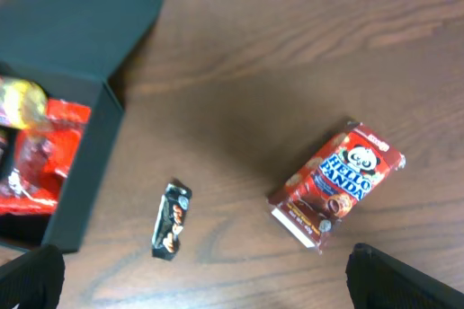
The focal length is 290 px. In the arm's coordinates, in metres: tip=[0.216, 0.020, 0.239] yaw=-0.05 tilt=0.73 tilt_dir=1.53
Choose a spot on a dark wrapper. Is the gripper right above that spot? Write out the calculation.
Dark wrapper: pixel (174, 207)
Spot straight below the gripper: (205, 256)
Offset right in the image ≈ -0.036 m
Offset up in the image ≈ 0.052 m
Image right, in the arm's axes = (cos(yaw), sin(yaw)) = (cos(-0.05), sin(-0.05)) = (0.999, -0.050)
Image up, in the arm's axes = (-sin(yaw), cos(yaw)) = (0.050, 0.999)
Move = offset right × image right + offset up × image up = -0.036 × (0.999, -0.050) + 0.052 × (0.050, 0.999) = (-0.033, 0.054) m
Goal = tip + move = (0.216, 0.020) + (-0.033, 0.054) = (0.183, 0.074) m
Length of the move = √((-0.033)² + 0.054²) = 0.063 m
Lined up (within 0.02 m)? 0.063 ≥ 0.02, so no
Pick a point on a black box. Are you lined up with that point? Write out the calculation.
Black box: pixel (58, 43)
Spot straight below the gripper: (205, 256)
Offset right in the image ≈ -0.166 m
Offset up in the image ≈ 0.224 m
Image right, in the arm's axes = (cos(yaw), sin(yaw)) = (cos(-0.05), sin(-0.05)) = (0.999, -0.050)
Image up, in the arm's axes = (-sin(yaw), cos(yaw)) = (0.050, 0.999)
Move = offset right × image right + offset up × image up = -0.166 × (0.999, -0.050) + 0.224 × (0.050, 0.999) = (-0.155, 0.232) m
Goal = tip + move = (0.216, 0.020) + (-0.155, 0.232) = (0.061, 0.252) m
Length of the move = √((-0.155)² + 0.232²) = 0.279 m
Lined up (within 0.02 m)? 0.279 ≥ 0.02, so no
